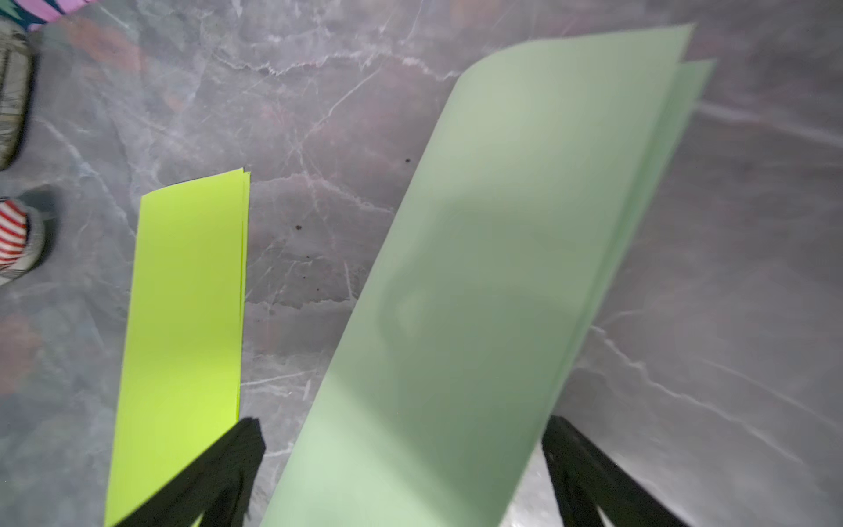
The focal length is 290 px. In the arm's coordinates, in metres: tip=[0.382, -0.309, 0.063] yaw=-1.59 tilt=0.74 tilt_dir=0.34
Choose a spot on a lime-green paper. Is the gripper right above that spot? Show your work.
Lime-green paper: at (180, 381)
Where the gripper would land: (441, 396)
Gap right in the picture ≈ -0.177 m
Gap up in the picture ≈ 0.000 m
Picture right, in the arm's axes = (cos(yaw), sin(yaw)) = (cos(-1.59), sin(-1.59)) = (-0.019, -1.000)
Picture up, in the arm's axes = (-sin(yaw), cos(yaw)) = (1.000, -0.019)
Move = gap right × picture right + gap up × picture up = -0.177 × (-0.019, -1.000) + 0.000 × (1.000, -0.019) = (0.003, 0.177) m
Goal = tip + move = (0.382, -0.309) + (0.003, 0.177) = (0.385, -0.132) m
Length of the move = √(0.003² + 0.177²) = 0.177 m
Lined up (within 0.02 m)? 0.177 ≥ 0.02, so no
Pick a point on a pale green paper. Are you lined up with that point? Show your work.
Pale green paper: at (419, 343)
Where the gripper would land: (441, 396)
Gap right in the picture ≈ -0.009 m
Gap up in the picture ≈ 0.024 m
Picture right, in the arm's axes = (cos(yaw), sin(yaw)) = (cos(-1.59), sin(-1.59)) = (-0.019, -1.000)
Picture up, in the arm's axes = (-sin(yaw), cos(yaw)) = (1.000, -0.019)
Move = gap right × picture right + gap up × picture up = -0.009 × (-0.019, -1.000) + 0.024 × (1.000, -0.019) = (0.024, 0.009) m
Goal = tip + move = (0.382, -0.309) + (0.024, 0.009) = (0.406, -0.300) m
Length of the move = √(0.024² + 0.009²) = 0.026 m
Lined up (within 0.02 m)? 0.026 ≥ 0.02, so no
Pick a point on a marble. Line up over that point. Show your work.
Marble: at (180, 90)
Where the gripper would land: (441, 396)
Gap right in the picture ≈ -0.214 m
Gap up in the picture ≈ 0.217 m
Picture right, in the arm's axes = (cos(yaw), sin(yaw)) = (cos(-1.59), sin(-1.59)) = (-0.019, -1.000)
Picture up, in the arm's axes = (-sin(yaw), cos(yaw)) = (1.000, -0.019)
Move = gap right × picture right + gap up × picture up = -0.214 × (-0.019, -1.000) + 0.217 × (1.000, -0.019) = (0.221, 0.210) m
Goal = tip + move = (0.382, -0.309) + (0.221, 0.210) = (0.603, -0.099) m
Length of the move = √(0.221² + 0.210²) = 0.305 m
Already lined up (within 0.02 m)? 0.305 ≥ 0.02, so no
